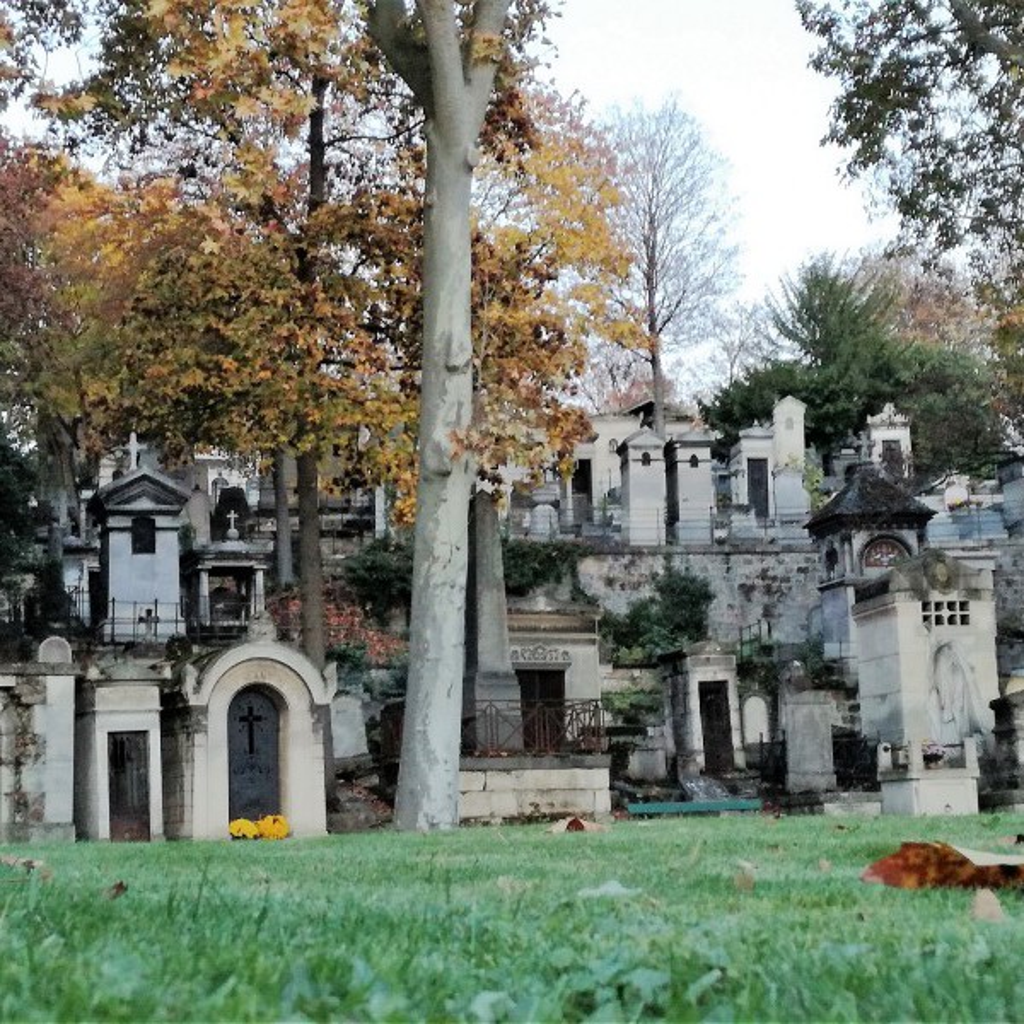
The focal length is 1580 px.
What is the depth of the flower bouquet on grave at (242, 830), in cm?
1718.0
